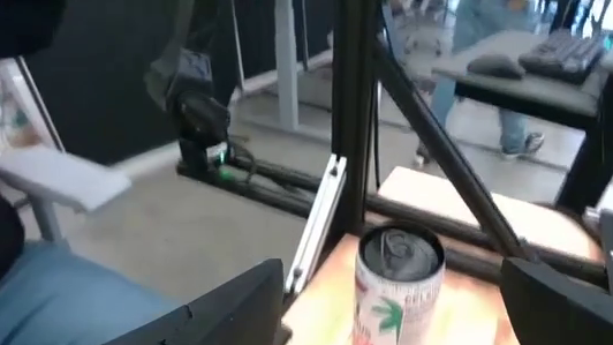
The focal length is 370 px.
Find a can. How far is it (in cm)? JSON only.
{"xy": [399, 272], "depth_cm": 22.4}
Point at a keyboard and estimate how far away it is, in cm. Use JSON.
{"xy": [562, 59], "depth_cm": 84.2}
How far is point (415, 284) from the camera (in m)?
0.219
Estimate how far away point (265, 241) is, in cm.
165.9
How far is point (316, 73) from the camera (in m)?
3.525
